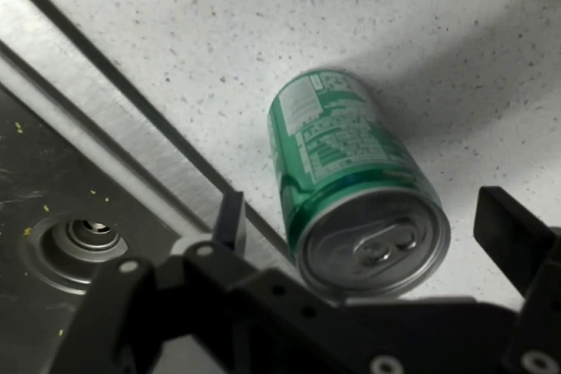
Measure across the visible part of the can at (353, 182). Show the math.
Real size: about 5.4 cm
Opposite edges: (285, 225), (406, 150)
Apparent size = sqrt((406 - 285)^2 + (225 - 150)^2) = 142 px
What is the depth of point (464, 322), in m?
0.09
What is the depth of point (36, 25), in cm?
20.4
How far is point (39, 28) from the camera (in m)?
0.20
